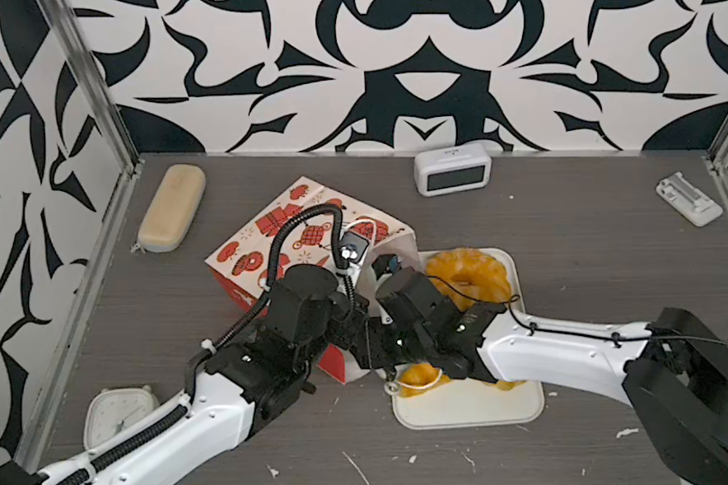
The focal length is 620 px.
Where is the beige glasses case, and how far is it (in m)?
(175, 204), 1.108 m
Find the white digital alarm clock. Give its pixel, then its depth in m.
(468, 169), 1.128 m
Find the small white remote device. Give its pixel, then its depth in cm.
(694, 204), 113.5 cm
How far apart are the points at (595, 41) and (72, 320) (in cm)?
101.8
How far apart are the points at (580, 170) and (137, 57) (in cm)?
83.4
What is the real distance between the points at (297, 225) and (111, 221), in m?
0.76
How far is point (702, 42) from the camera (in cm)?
109.2
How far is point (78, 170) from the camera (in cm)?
108.9
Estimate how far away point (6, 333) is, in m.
0.90
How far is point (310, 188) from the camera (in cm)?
100.2
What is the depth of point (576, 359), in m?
0.56
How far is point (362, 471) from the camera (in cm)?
85.0
